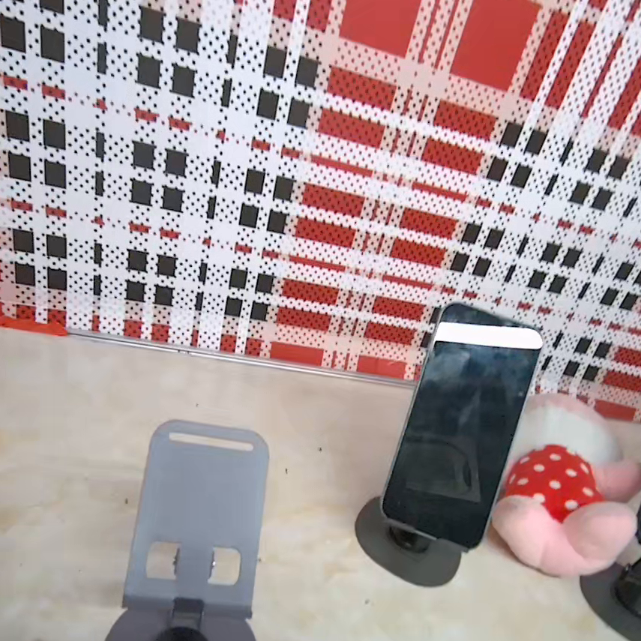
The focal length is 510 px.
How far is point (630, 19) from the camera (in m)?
0.494
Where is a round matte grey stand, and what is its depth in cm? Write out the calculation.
Pixel: (420, 562)
Edges: (356, 518), (453, 577)
Span in the image = √((453 − 356)² + (577 − 518)²) = 114 px
Physical span ≈ 8.1 cm
Depth = focal length × physical span ÷ span in the image = 510 × 8.1 ÷ 114 = 36.2 cm
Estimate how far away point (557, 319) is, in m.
0.674
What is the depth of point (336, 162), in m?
0.530
